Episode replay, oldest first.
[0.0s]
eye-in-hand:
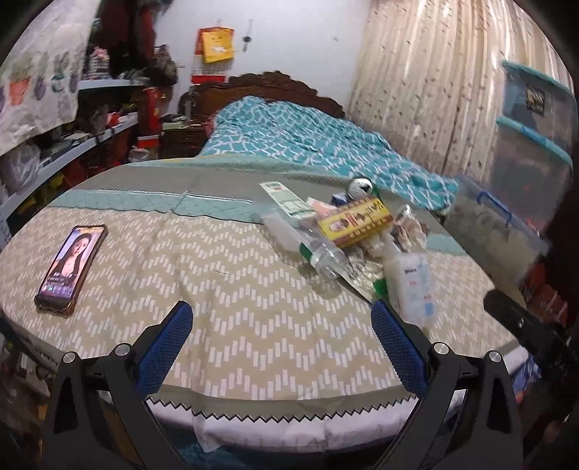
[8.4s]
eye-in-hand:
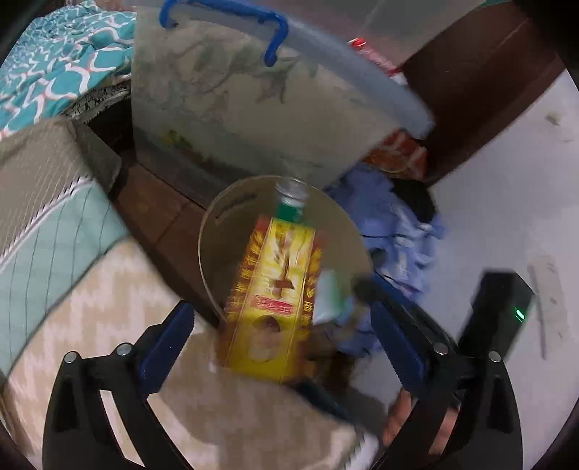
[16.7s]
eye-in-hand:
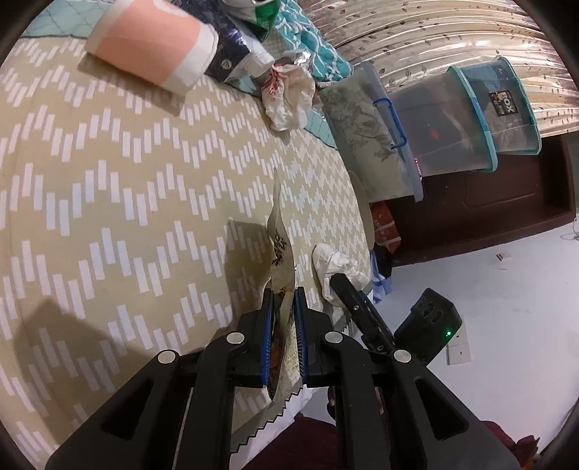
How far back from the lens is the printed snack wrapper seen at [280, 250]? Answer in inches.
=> around 5.0 inches
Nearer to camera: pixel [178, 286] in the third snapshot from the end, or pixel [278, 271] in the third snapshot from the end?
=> pixel [178, 286] in the third snapshot from the end
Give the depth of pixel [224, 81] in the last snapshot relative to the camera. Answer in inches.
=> around 6.5 inches
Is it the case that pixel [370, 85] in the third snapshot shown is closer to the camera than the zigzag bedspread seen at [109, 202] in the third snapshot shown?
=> nope
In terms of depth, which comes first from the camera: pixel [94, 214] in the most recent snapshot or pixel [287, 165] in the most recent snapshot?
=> pixel [94, 214] in the most recent snapshot
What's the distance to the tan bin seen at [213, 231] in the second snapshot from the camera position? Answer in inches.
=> around 9.2 inches
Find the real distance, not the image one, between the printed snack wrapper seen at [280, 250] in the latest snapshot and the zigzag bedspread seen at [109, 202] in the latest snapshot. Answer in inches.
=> around 3.8 inches
